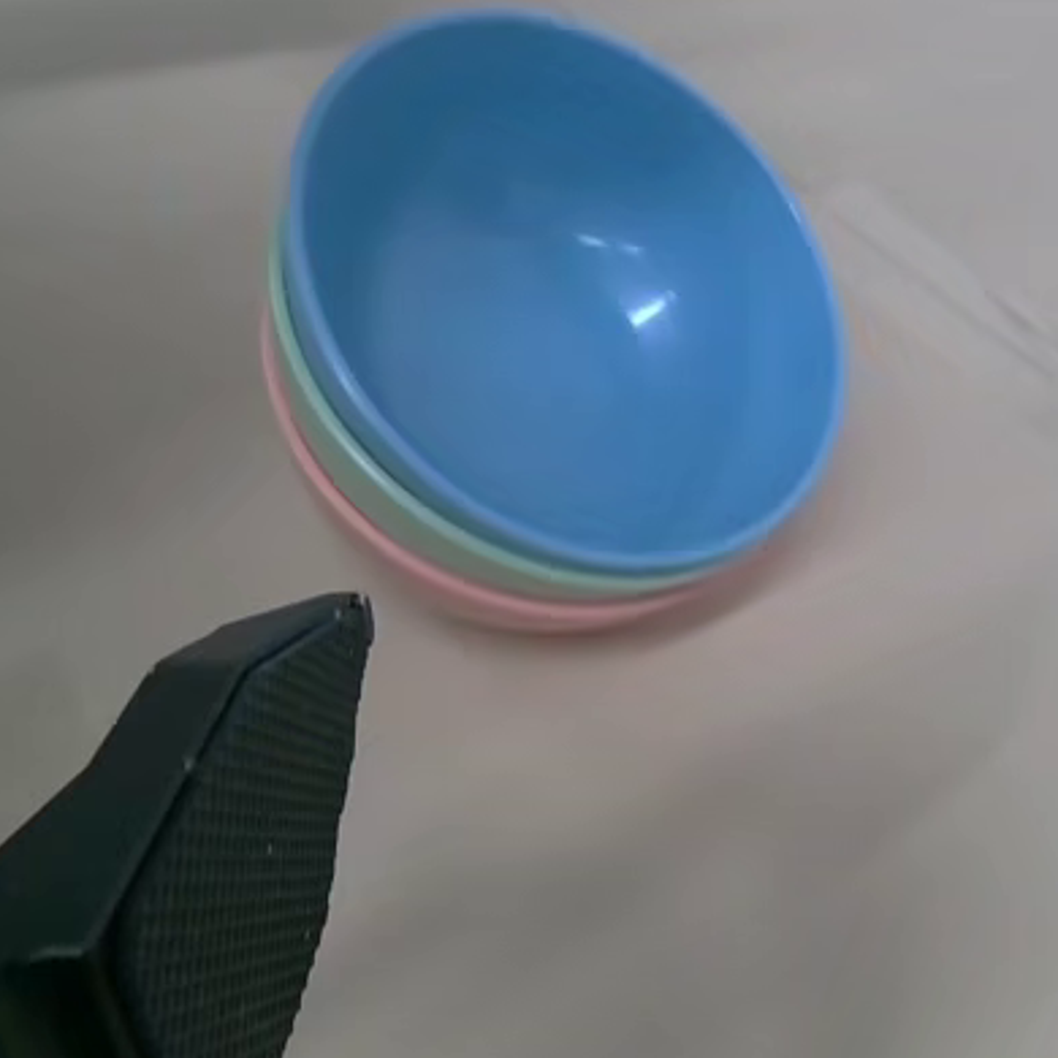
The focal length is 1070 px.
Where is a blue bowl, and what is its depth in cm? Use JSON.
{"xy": [562, 302], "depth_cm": 30.6}
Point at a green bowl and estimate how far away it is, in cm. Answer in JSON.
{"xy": [370, 486], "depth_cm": 22.1}
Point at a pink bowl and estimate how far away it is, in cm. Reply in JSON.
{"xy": [478, 603], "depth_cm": 24.6}
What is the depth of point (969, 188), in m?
0.459
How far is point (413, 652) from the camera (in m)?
0.258
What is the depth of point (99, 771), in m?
0.068
